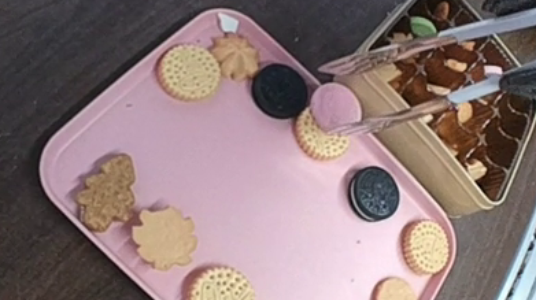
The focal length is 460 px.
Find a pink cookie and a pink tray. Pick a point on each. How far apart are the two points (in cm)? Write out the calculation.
Pink cookie: pixel (335, 107), depth ≈ 36.2 cm
Pink tray: pixel (269, 208), depth ≈ 34.5 cm
Difference across the image ≈ 9.9 cm
Depth difference = 36.2 - 34.5 = 1.7 cm
Total distance = sqrt(difference across the image^2 + depth difference^2) = sqrt(9.9^2 + 1.7^2) = 10.0 cm
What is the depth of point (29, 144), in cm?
31.3
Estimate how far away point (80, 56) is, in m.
0.340
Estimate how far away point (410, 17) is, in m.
0.387
